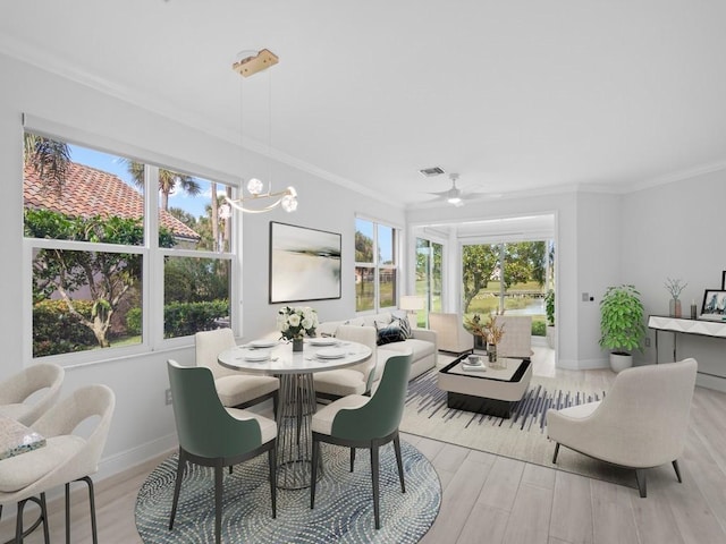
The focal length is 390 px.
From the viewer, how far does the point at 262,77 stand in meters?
2.67

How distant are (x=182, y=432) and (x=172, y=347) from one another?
120 centimetres

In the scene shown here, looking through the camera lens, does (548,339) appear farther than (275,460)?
Yes

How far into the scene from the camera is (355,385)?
3396 mm

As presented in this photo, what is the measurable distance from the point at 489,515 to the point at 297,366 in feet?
4.69

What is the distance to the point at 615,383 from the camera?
2410mm

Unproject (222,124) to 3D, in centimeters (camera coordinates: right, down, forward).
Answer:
(-125, -133, 346)

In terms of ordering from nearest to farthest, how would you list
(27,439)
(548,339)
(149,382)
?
1. (27,439)
2. (149,382)
3. (548,339)

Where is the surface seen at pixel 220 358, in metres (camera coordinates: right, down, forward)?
(-0.95, 0.58, 2.59)

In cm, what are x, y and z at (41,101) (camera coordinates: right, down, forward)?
(-203, -108, 244)

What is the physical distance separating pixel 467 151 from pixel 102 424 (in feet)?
12.8

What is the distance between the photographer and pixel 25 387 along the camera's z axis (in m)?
2.20

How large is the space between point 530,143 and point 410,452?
319 cm

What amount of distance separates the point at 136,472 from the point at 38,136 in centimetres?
239

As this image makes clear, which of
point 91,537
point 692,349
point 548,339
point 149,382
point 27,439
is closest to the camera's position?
point 27,439

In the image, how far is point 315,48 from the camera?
7.64 feet

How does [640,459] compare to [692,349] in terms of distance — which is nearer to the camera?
[640,459]

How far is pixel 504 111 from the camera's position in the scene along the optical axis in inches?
126

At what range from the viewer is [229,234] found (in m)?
3.77

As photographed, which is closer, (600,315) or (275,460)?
(275,460)

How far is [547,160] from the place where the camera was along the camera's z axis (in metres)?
4.53

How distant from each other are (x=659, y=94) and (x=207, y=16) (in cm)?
319

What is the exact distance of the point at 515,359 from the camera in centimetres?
465
